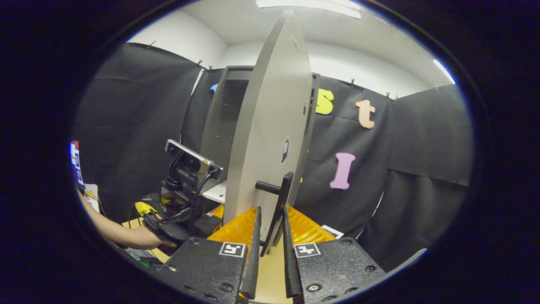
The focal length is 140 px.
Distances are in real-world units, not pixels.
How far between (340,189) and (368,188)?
0.832ft

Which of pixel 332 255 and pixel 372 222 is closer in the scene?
pixel 332 255

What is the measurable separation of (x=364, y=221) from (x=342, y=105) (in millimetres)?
1109

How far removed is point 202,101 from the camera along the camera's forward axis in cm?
82.2

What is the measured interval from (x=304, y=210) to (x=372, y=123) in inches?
37.36

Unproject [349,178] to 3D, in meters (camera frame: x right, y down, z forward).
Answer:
(0.616, 0.110, 0.893)

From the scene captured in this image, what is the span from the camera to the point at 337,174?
0.911 m

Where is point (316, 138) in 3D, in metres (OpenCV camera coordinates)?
(0.357, -0.213, 0.926)

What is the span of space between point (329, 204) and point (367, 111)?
0.892 m

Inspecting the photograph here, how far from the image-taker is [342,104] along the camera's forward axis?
34.06 inches

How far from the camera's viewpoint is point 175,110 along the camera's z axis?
0.682 meters

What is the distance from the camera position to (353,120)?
855mm

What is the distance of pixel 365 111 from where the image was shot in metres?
0.820

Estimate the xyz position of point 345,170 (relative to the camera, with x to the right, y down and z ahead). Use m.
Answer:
(0.575, 0.046, 0.897)

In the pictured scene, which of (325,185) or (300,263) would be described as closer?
(300,263)

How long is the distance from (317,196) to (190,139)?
3.395ft

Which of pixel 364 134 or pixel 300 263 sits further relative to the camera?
pixel 364 134

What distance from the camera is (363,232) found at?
898mm

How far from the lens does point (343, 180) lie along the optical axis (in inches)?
35.58

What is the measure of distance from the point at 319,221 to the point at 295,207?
25.0 centimetres

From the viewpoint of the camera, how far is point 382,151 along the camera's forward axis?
2.659ft
